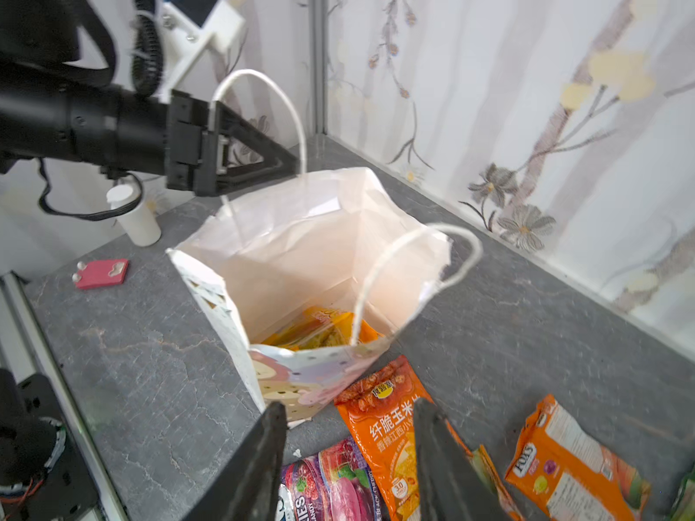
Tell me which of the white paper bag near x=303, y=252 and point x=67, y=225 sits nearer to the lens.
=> The white paper bag near x=303, y=252
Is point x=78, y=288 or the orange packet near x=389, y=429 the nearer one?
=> The orange packet near x=389, y=429
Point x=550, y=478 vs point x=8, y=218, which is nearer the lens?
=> Point x=550, y=478
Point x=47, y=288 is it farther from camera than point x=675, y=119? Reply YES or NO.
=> YES
